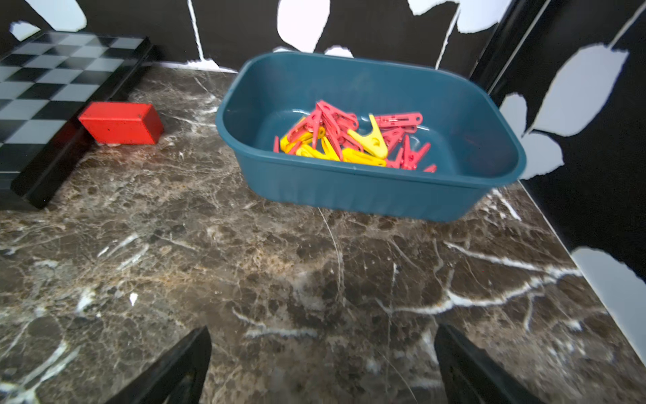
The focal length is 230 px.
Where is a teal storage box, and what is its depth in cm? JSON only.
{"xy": [279, 86], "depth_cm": 26.7}
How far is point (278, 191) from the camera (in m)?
0.197
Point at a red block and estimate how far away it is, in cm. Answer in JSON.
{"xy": [117, 122], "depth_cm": 22.4}
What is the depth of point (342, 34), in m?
0.351
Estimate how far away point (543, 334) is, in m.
0.168
